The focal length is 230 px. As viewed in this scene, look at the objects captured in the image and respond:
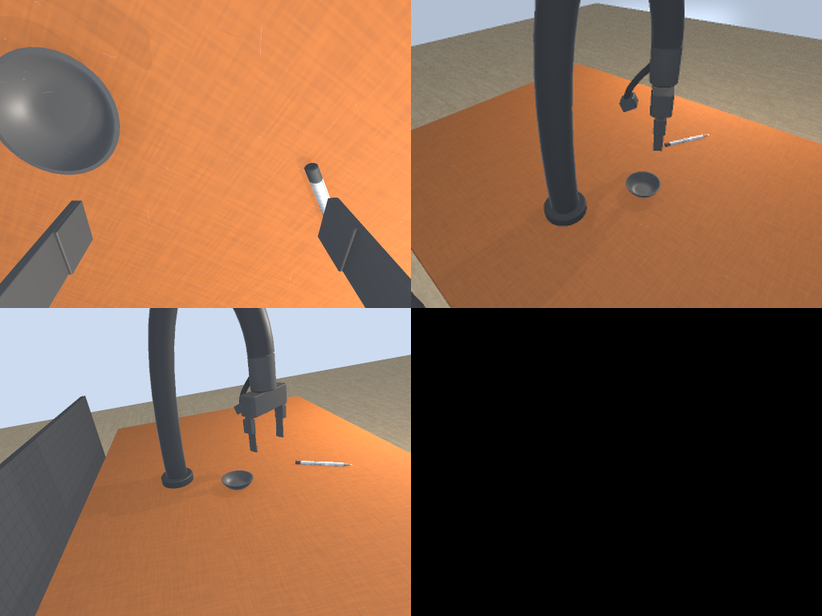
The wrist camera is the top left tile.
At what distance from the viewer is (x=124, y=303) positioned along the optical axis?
0.257 metres

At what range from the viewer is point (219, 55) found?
0.151 m

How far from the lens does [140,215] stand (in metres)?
0.205

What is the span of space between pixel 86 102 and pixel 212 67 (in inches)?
3.54

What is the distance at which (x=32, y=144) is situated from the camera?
15.9 cm

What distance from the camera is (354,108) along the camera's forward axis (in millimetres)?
169

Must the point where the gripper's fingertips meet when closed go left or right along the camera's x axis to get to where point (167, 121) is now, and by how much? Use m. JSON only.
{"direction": "left", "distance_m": 0.028}

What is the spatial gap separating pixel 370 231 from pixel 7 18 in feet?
1.088

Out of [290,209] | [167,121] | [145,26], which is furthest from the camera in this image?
[290,209]

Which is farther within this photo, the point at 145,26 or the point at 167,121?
the point at 167,121

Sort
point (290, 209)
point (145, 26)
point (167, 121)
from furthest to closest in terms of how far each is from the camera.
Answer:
point (290, 209) → point (167, 121) → point (145, 26)

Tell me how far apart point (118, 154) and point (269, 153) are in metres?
0.120

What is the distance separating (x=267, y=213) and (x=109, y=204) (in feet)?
0.463

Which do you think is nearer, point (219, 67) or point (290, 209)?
point (219, 67)

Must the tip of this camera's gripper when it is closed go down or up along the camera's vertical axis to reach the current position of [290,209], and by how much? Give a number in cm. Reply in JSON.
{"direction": "down", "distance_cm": 2.2}

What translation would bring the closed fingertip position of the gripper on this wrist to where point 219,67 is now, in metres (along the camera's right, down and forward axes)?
(0.010, -0.085, 0.059)

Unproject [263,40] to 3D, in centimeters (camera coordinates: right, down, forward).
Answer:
(3.8, -7.4, 14.8)

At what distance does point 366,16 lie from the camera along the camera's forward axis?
0.144 m

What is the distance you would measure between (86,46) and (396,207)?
0.284m

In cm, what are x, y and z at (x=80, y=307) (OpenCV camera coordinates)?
(-14.0, 17.2, 25.7)

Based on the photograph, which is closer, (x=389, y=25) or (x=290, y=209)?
(x=389, y=25)

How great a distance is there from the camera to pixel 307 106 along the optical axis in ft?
0.550

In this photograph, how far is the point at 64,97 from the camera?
0.512 feet

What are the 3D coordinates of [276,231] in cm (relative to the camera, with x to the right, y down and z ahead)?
(6.8, 7.4, 21.8)

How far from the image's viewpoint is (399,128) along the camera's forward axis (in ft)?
0.580

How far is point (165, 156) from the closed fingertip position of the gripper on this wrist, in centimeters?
9.5

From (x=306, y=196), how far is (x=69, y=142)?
19.7 cm
